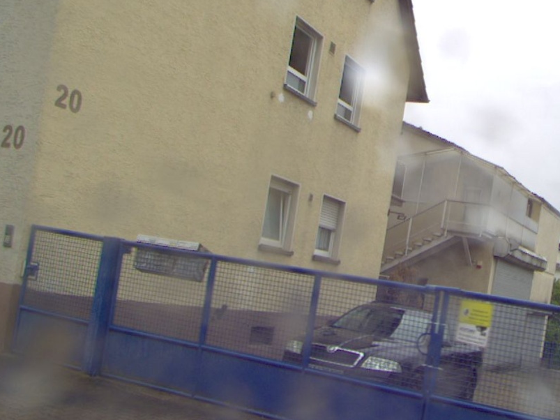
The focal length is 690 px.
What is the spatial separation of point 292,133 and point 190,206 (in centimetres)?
301

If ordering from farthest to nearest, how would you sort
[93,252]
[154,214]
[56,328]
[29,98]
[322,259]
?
[322,259]
[154,214]
[93,252]
[29,98]
[56,328]

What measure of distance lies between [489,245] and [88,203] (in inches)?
599

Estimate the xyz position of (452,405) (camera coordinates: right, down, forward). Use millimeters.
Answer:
(2820, 3101, 10858)

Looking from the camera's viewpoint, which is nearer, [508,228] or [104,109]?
[104,109]

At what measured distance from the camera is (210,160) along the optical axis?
38.0 feet

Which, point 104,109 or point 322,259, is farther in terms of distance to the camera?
point 322,259

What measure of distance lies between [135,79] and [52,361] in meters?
3.84

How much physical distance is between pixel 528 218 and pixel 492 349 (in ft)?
72.2

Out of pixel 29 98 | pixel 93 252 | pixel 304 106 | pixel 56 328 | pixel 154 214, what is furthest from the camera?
pixel 304 106

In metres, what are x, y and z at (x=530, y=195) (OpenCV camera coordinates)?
(9.31, -0.58, 24.60)

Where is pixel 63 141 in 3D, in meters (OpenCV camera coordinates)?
(-2.59, -0.79, 9.34)

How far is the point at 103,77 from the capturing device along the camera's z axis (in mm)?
9746

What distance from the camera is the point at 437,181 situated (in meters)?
23.0

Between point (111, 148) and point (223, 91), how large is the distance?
95.7 inches

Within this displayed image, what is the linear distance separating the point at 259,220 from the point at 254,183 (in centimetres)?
66

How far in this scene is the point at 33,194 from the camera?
29.7ft

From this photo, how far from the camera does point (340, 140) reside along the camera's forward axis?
14961mm

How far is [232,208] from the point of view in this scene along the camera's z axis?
1212 cm

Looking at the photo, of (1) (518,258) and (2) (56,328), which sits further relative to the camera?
(1) (518,258)

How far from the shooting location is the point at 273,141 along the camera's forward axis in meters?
12.9

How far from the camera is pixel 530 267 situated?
24351 millimetres

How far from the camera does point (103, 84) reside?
9.74 meters
